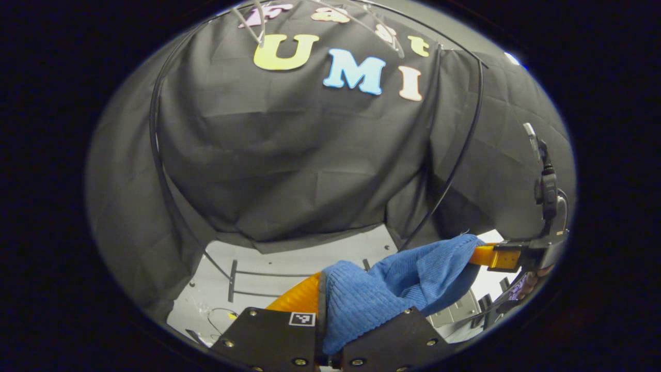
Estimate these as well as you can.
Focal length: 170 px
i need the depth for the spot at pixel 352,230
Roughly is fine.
128 cm
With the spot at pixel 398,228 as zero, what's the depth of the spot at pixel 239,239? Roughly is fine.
-30 cm
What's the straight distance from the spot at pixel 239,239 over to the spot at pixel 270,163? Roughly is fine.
72 cm
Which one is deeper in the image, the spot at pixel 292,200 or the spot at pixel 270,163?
the spot at pixel 292,200
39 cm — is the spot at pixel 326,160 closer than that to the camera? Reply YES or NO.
NO
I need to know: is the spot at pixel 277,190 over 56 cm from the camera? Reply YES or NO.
YES
